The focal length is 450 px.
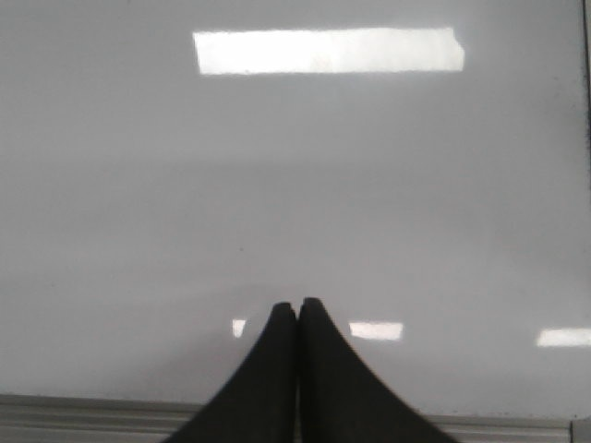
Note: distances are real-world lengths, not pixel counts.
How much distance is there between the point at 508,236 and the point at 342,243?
61 mm

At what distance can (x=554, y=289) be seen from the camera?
16.6 centimetres

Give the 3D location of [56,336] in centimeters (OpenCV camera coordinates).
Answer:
(-8.5, 4.3, 15.9)

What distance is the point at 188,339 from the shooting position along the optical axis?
0.158 m

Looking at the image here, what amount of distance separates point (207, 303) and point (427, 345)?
3.11 inches

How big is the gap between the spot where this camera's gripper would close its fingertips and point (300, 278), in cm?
4.6

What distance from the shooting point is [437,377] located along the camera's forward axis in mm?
158

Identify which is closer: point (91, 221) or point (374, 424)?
point (374, 424)

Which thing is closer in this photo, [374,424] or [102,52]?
[374,424]

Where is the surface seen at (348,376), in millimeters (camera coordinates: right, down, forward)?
(9, 28, 79)

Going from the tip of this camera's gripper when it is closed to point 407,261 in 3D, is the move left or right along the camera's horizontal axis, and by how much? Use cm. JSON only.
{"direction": "right", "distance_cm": 3.9}

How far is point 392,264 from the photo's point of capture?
0.164 metres

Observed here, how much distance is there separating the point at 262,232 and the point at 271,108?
0.046 m

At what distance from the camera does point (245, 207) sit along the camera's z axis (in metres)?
0.165

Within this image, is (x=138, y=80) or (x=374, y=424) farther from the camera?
(x=138, y=80)

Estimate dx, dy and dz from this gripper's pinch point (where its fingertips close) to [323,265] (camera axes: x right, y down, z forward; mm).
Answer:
(8, -12, 46)

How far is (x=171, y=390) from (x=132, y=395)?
13 millimetres

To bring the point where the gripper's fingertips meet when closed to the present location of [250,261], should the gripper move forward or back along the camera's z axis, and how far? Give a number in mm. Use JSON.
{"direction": "forward", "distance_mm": 46}

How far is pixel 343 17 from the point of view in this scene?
168 mm

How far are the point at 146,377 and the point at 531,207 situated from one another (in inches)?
5.91

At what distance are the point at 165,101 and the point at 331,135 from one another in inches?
2.45

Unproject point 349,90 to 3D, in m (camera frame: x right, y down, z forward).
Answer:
(0.019, -0.045, 0.168)

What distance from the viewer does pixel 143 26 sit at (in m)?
0.168

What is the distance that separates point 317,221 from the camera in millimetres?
164

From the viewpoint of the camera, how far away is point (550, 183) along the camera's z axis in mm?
167
